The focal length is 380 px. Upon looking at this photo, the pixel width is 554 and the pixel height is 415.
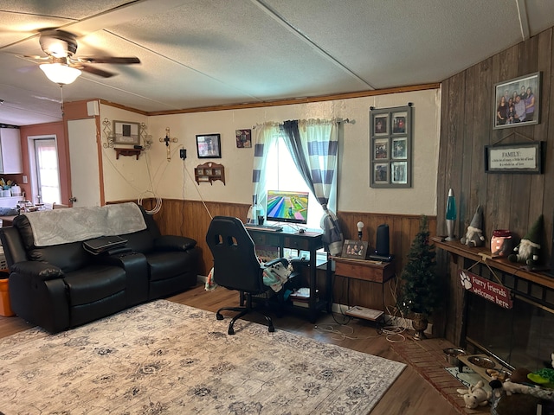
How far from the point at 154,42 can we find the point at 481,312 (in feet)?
10.3

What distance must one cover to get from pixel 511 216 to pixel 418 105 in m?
1.34

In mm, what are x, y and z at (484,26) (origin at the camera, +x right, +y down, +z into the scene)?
(1169, -1023, 2168)

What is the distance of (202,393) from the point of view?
254cm

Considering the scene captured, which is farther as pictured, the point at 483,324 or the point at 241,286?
the point at 241,286

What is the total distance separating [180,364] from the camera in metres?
2.91

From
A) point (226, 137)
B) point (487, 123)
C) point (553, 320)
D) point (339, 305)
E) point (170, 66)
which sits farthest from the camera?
point (226, 137)

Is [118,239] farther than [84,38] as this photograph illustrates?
Yes

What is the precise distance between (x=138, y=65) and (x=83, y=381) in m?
2.55

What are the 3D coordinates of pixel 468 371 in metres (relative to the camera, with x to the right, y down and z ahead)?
(1.38, 1.18, 2.76)

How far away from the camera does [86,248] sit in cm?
405

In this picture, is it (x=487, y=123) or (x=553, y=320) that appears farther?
(x=487, y=123)

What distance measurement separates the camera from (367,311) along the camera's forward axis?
12.0ft

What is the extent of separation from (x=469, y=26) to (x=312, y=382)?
8.03 feet

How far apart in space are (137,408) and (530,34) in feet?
10.7

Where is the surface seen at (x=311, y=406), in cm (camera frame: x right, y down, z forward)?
(21, 124, 240)

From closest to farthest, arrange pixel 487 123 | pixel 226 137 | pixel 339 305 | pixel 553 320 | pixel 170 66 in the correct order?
pixel 553 320 → pixel 487 123 → pixel 170 66 → pixel 339 305 → pixel 226 137

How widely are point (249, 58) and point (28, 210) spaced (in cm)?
482

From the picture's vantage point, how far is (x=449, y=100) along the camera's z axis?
10.4 feet

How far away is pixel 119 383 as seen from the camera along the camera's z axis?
8.74ft

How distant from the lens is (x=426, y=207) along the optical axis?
3.45 metres

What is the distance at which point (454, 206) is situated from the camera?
9.82ft

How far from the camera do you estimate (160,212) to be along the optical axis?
5.48 metres
